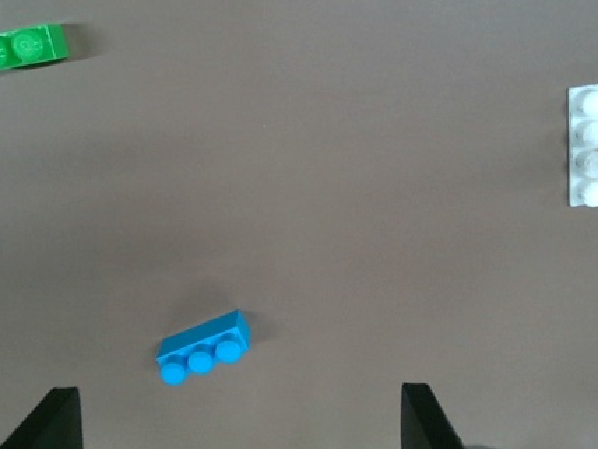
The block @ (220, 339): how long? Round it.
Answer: 4 in
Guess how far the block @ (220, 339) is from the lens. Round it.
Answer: 22 in
